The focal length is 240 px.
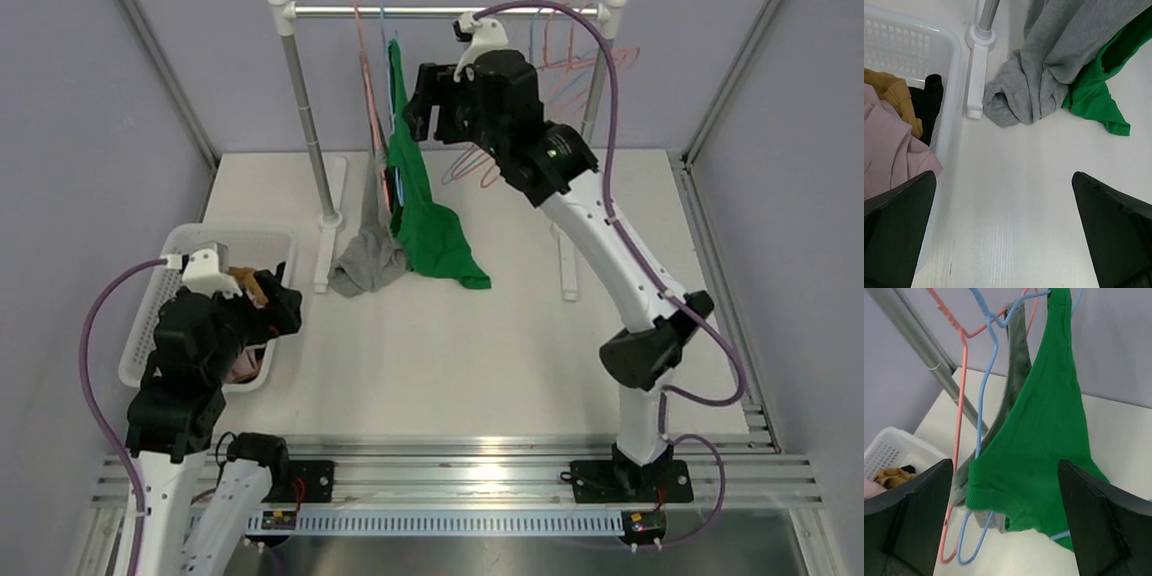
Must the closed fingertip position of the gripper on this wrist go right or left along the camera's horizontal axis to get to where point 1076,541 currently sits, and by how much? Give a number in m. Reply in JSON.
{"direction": "right", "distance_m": 0.036}

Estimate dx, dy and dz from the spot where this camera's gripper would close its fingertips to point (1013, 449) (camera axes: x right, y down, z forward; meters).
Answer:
(0.008, -0.002, 0.109)

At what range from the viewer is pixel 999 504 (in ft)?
0.823

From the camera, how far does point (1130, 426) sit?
561 mm

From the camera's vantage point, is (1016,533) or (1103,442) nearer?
(1016,533)

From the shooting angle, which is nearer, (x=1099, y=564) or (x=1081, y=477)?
(x=1099, y=564)

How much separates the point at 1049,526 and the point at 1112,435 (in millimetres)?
264

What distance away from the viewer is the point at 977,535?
0.546 m

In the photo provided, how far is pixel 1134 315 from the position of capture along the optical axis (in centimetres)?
38.4

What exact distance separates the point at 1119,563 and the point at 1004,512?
8.19 inches

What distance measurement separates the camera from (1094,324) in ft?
1.426

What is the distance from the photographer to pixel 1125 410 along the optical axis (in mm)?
584

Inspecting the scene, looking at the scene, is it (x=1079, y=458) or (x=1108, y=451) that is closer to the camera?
(x=1079, y=458)

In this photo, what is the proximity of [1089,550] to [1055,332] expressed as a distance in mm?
253

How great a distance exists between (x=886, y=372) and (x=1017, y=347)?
50.2 centimetres

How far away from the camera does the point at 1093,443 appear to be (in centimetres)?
56.8

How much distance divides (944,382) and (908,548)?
1.032 feet

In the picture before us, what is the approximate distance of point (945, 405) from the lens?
77.0 centimetres

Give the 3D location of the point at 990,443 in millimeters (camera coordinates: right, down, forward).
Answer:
(-16, 11, 223)

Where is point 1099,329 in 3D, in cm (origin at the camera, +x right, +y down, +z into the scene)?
(17.2, -19.1, 43.9)

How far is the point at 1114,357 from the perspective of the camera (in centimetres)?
48.0

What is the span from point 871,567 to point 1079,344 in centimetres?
51.8

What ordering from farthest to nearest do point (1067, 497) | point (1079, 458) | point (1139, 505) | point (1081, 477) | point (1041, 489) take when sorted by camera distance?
point (1079, 458) > point (1041, 489) > point (1067, 497) > point (1081, 477) > point (1139, 505)

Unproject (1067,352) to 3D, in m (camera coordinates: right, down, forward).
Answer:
(0.080, -0.107, 0.319)

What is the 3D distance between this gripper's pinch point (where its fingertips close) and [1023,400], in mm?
122

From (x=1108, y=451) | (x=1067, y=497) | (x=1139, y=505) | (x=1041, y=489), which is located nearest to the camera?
(x=1139, y=505)

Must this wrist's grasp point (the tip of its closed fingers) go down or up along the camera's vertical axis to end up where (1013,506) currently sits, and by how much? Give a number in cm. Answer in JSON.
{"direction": "down", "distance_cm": 6.8}
